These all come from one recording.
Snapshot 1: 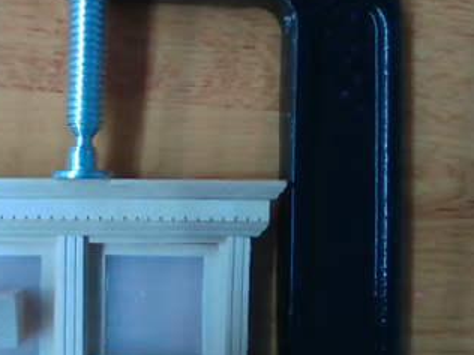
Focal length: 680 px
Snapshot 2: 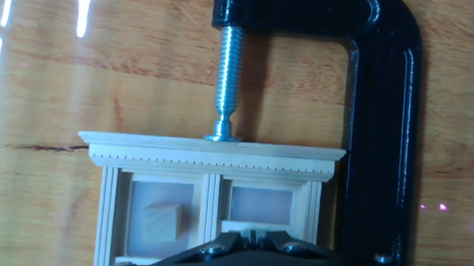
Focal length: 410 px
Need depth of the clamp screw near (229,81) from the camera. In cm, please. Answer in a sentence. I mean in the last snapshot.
The clamp screw near (229,81) lies at roughly 25.0 centimeters from the camera.
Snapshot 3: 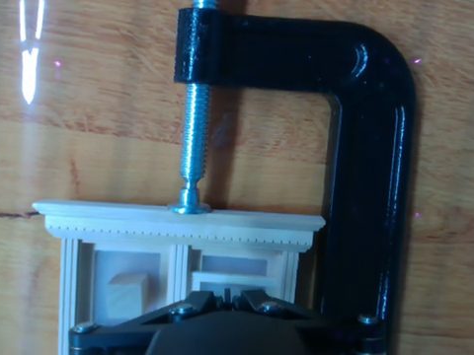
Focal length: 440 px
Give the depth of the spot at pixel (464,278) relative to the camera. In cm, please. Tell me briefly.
The depth of the spot at pixel (464,278) is 27.4 centimeters.
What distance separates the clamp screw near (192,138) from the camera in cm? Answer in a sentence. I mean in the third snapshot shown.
The clamp screw near (192,138) is at a depth of 24.3 centimeters.
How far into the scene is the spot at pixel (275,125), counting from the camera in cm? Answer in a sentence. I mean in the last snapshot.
The camera sees the spot at pixel (275,125) at a depth of 26.3 centimeters.
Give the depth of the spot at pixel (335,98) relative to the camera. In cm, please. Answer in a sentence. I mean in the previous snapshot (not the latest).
From the lens, the spot at pixel (335,98) is about 27.1 centimeters away.
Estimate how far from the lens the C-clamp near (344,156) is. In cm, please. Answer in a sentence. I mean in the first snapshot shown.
The image puts the C-clamp near (344,156) at a depth of 27.2 centimeters.
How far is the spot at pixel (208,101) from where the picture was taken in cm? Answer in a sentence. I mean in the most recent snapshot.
From the lens, the spot at pixel (208,101) is about 24.2 centimeters away.
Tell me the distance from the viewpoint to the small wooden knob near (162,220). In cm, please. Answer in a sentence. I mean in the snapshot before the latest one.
The distance from the camera to the small wooden knob near (162,220) comes out to 25.5 centimeters.
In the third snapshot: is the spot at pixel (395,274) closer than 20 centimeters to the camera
no
